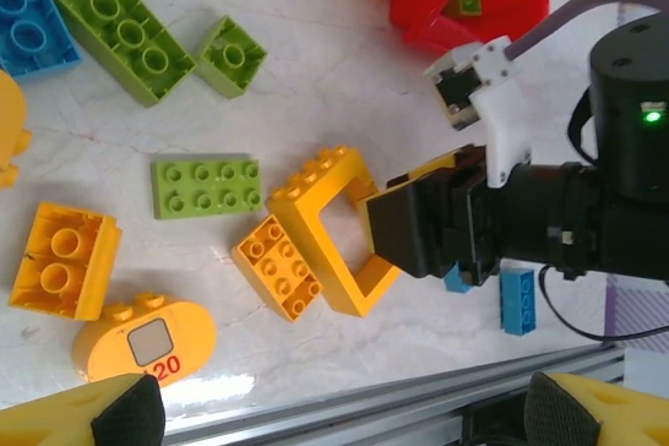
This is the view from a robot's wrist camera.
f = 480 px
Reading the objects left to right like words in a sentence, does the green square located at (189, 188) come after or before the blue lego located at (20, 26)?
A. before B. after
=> B.
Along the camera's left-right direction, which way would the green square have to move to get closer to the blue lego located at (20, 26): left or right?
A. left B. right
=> A.
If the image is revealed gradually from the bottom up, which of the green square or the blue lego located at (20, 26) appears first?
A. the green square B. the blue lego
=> A.
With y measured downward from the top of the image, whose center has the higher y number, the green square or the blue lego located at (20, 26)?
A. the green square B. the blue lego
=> A.
